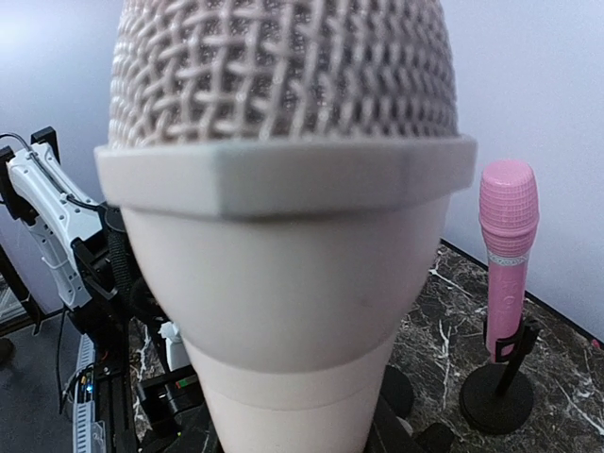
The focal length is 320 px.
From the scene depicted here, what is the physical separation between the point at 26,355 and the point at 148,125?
2.874ft

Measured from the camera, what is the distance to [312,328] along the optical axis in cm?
4.4

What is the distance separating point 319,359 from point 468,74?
24.05 inches

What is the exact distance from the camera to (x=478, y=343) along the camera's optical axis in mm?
437

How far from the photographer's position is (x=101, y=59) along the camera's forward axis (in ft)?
1.788

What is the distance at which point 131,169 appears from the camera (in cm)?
4.0

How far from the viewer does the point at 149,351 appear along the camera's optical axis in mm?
549

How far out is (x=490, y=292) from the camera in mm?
230

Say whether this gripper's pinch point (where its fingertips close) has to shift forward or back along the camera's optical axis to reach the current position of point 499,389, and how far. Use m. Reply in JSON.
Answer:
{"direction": "forward", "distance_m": 0.238}

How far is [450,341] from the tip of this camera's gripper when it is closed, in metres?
0.462

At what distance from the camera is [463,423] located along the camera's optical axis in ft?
0.197

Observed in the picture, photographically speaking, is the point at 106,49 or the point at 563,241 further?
the point at 106,49

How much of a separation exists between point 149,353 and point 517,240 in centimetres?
60.8

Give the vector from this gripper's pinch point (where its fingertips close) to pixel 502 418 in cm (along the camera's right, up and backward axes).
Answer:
(27.3, -19.8, -21.6)

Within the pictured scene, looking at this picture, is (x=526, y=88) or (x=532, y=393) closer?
(x=532, y=393)

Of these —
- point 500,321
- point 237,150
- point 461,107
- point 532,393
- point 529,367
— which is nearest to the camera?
point 237,150

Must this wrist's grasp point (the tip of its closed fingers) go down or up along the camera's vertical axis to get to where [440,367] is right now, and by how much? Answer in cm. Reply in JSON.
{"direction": "down", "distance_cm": 15.9}

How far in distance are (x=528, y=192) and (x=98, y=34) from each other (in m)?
0.770

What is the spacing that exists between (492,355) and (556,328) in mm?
284

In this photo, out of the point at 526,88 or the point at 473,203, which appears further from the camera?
the point at 473,203

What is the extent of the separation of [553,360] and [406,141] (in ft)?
1.812

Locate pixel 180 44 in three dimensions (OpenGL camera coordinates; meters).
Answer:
(-0.015, 0.024, -0.036)

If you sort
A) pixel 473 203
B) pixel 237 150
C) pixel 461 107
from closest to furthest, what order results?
pixel 237 150 < pixel 461 107 < pixel 473 203

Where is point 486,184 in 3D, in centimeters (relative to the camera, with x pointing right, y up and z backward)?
(12.4, 2.7, -18.1)

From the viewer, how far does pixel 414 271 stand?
4.8cm

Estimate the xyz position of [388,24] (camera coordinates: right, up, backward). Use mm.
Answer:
(13, 27, -36)

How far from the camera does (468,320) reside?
19.00 inches
